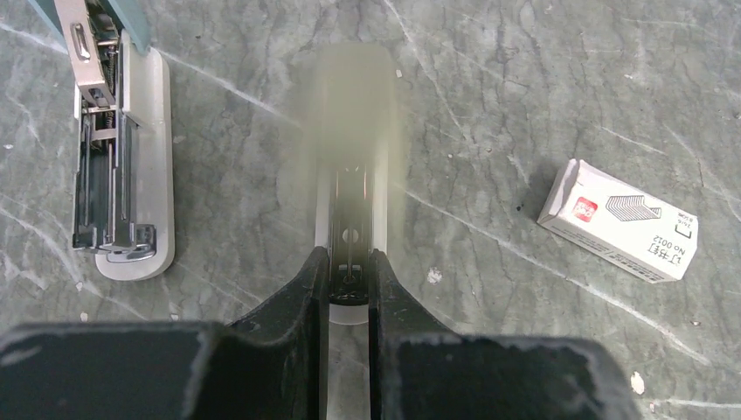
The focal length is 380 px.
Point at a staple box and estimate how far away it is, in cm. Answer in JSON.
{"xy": [616, 220], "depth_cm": 15.1}
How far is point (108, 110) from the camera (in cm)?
14.6
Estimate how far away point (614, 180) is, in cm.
15.6
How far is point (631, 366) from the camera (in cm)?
15.7
